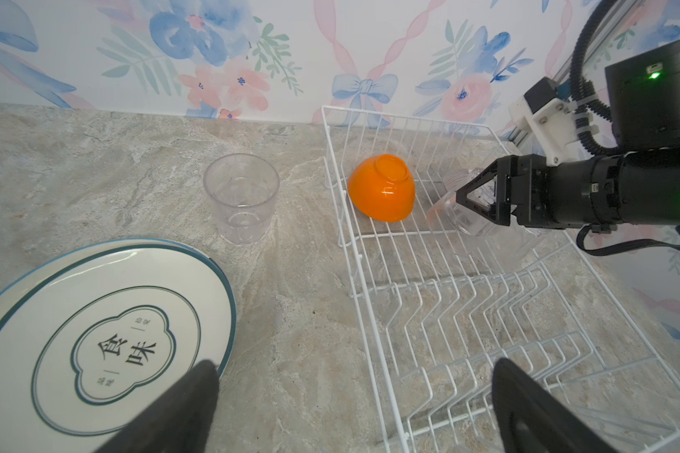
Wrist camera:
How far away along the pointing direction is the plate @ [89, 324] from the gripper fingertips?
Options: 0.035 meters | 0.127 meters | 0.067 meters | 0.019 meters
0.127 meters
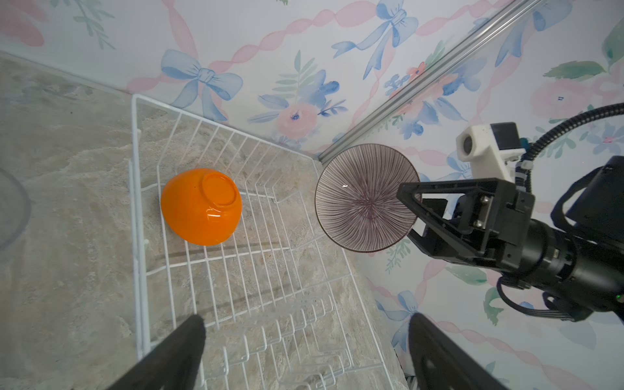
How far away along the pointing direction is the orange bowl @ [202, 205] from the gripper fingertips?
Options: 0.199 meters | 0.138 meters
0.199 meters
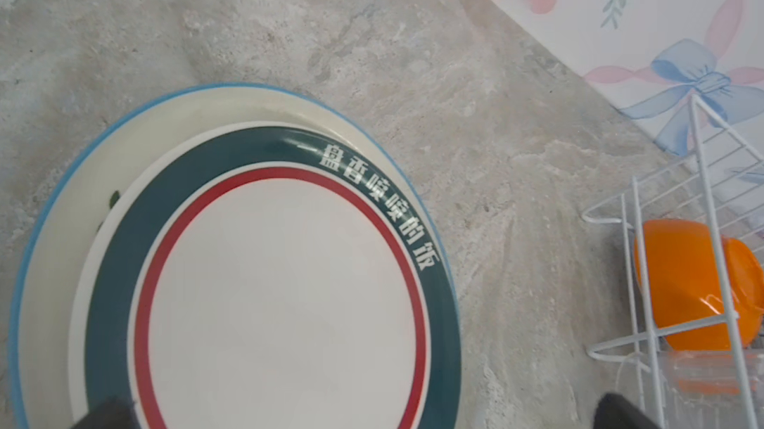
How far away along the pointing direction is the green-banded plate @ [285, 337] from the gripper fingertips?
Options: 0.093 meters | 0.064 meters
0.093 meters
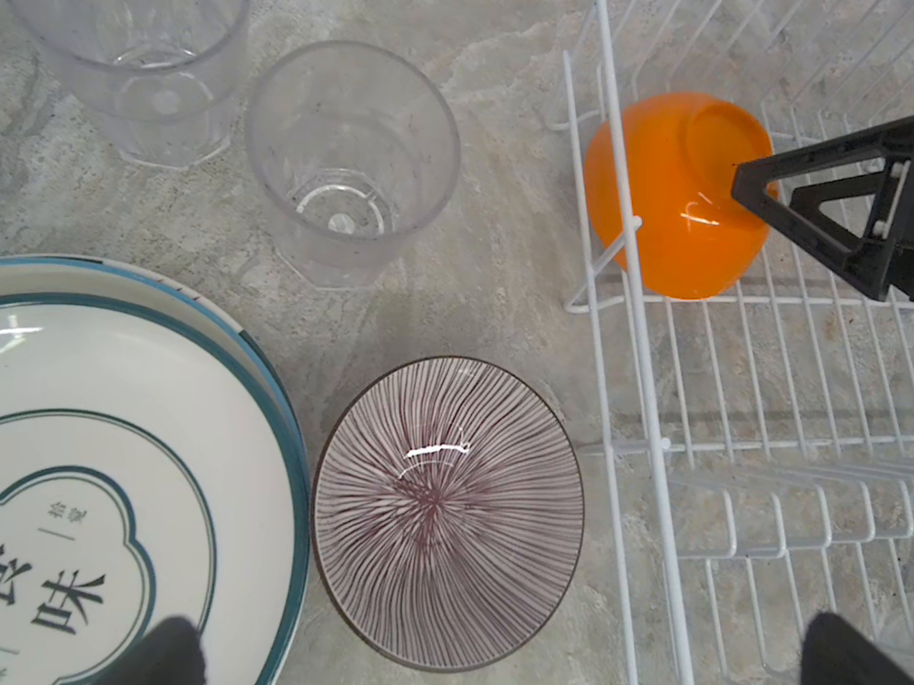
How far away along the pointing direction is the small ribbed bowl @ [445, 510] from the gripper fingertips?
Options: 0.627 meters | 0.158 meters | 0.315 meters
0.158 meters
